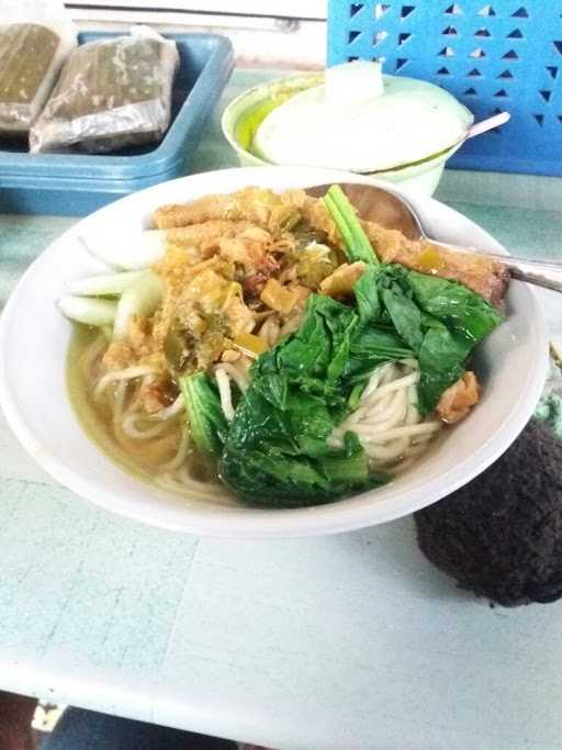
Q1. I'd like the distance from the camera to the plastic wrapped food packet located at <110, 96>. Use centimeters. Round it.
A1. roughly 64 centimeters

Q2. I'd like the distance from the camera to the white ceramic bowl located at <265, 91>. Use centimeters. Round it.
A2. roughly 62 centimeters

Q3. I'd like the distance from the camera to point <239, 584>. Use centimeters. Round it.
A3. roughly 46 centimeters

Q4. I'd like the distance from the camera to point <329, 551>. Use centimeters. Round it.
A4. roughly 46 centimeters

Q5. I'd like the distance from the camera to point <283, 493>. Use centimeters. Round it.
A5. roughly 43 centimeters

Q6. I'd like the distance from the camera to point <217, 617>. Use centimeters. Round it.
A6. roughly 45 centimeters

